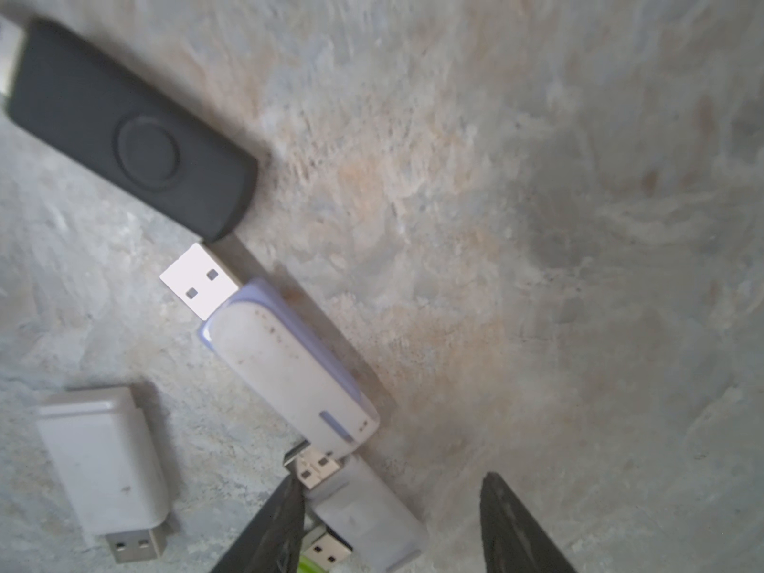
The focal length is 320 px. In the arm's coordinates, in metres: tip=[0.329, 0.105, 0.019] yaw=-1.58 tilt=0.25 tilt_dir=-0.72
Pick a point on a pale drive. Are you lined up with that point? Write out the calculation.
Pale drive: at (373, 515)
Where the gripper would land: (388, 466)
Gap right in the image ≈ -0.005 m
Gap up in the image ≈ -0.013 m
Image right, in the arm's axes = (cos(yaw), sin(yaw)) = (cos(-1.58), sin(-1.58)) = (-0.009, -1.000)
Image up, in the arm's axes = (-sin(yaw), cos(yaw)) = (1.000, -0.009)
Move = gap right × image right + gap up × image up = -0.005 × (-0.009, -1.000) + (-0.013) × (1.000, -0.009) = (-0.013, 0.005) m
Target = tip + move = (0.329, 0.105) + (-0.013, 0.005) = (0.316, 0.110) m
Distance to move = √((-0.013)² + 0.005²) = 0.014 m
Lined up (within 0.02 m)? 0.014 < 0.02, so yes
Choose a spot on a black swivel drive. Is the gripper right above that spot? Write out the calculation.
Black swivel drive: at (134, 134)
Where the gripper would land: (388, 466)
Gap right in the image ≈ -0.052 m
Gap up in the image ≈ 0.087 m
Image right, in the arm's axes = (cos(yaw), sin(yaw)) = (cos(-1.58), sin(-1.58)) = (-0.009, -1.000)
Image up, in the arm's axes = (-sin(yaw), cos(yaw)) = (1.000, -0.009)
Move = gap right × image right + gap up × image up = -0.052 × (-0.009, -1.000) + 0.087 × (1.000, -0.009) = (0.087, 0.051) m
Target = tip + move = (0.329, 0.105) + (0.087, 0.051) = (0.416, 0.156) m
Distance to move = √(0.087² + 0.051²) = 0.101 m
Lined up (within 0.02 m)? 0.101 ≥ 0.02, so no
